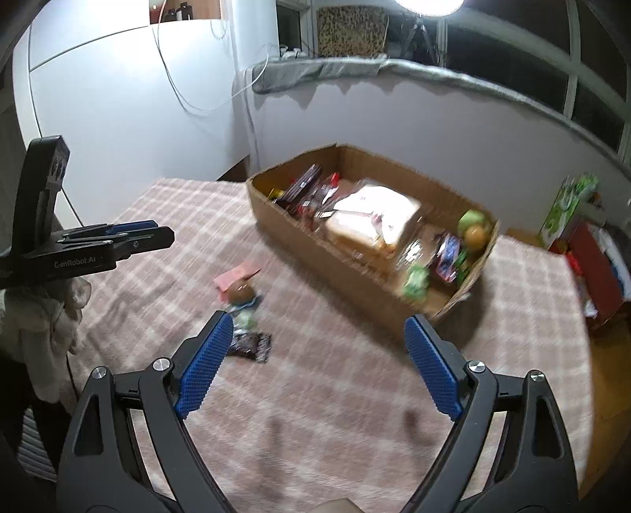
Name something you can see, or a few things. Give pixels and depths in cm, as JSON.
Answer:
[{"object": "greenish sweet", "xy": [245, 319], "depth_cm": 20.8}, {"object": "pink packet", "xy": [237, 276], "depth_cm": 25.0}, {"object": "dark wrapper", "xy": [252, 345], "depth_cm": 19.1}]

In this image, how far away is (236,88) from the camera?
638 millimetres

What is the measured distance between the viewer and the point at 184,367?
0.068 metres

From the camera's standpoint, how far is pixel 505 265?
242 mm

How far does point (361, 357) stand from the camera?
0.618 ft

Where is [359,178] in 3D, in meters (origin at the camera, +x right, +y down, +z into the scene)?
(0.065, -0.107, 0.355)

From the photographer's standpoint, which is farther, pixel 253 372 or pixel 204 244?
pixel 204 244

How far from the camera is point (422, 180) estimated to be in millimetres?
277

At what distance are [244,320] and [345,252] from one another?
0.118 m

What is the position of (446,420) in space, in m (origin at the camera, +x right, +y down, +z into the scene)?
(0.102, 0.134, 0.136)

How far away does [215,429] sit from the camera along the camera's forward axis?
0.462 ft

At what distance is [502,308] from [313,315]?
0.205 m

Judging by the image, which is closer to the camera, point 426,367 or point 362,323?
point 426,367

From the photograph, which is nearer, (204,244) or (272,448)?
(272,448)

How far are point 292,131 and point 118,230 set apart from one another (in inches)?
26.15

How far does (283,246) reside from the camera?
284mm

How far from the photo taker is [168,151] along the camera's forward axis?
49.5cm

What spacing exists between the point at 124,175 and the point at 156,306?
36.6 centimetres
